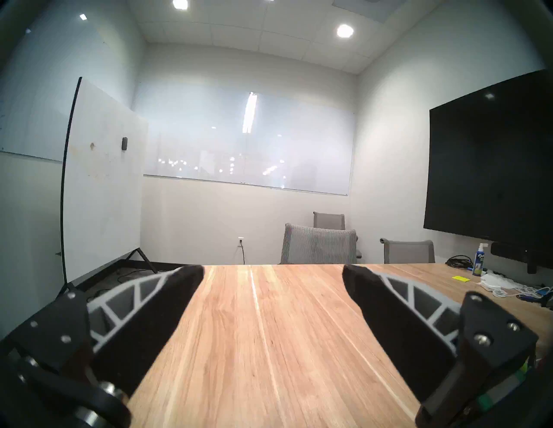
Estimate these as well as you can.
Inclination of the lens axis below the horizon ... 4°
